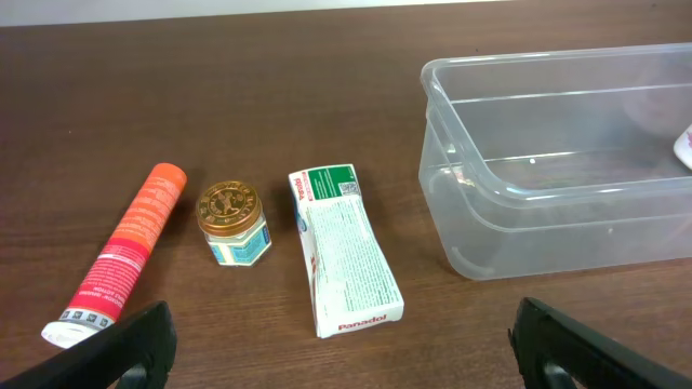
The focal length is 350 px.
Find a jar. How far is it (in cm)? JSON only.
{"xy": [231, 220], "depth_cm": 21.5}
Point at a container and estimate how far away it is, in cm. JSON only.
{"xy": [556, 179], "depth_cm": 30.6}
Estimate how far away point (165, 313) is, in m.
0.09
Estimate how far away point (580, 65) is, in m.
0.26
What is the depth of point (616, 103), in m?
0.29
